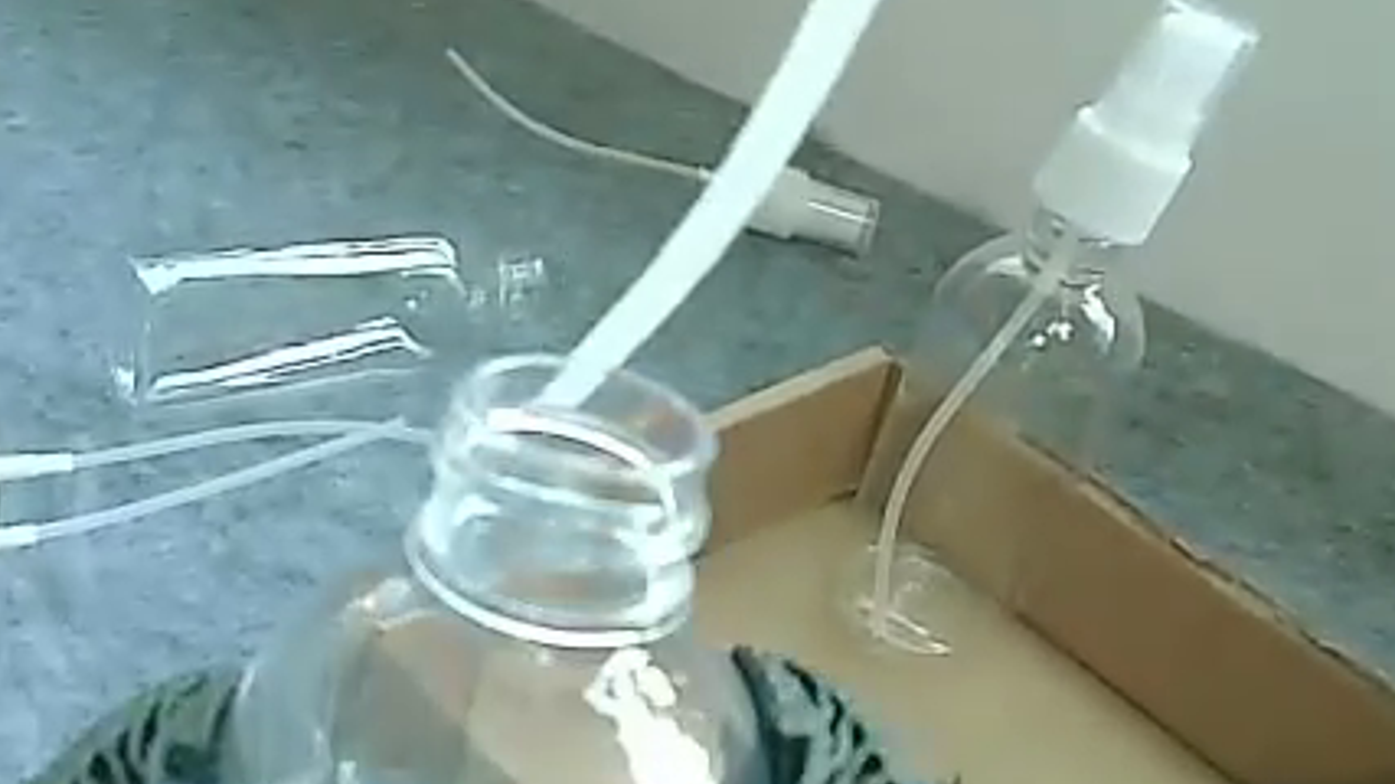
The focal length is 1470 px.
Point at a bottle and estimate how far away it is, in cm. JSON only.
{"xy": [1030, 334], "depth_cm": 28.5}
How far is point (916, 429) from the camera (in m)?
0.311
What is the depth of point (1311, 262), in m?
0.441
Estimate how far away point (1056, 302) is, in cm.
28.0
